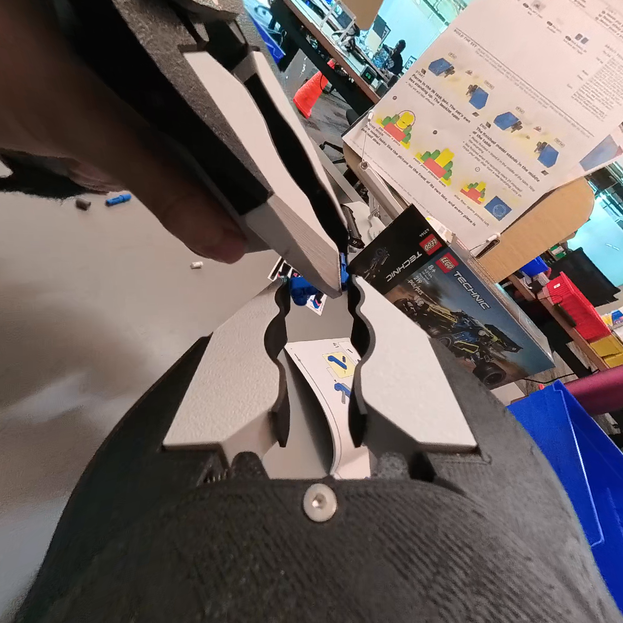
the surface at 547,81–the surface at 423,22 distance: 595.6 cm
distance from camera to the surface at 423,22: 433.2 cm
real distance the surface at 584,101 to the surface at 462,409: 57.0 cm
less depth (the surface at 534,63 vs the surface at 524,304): the surface at 534,63
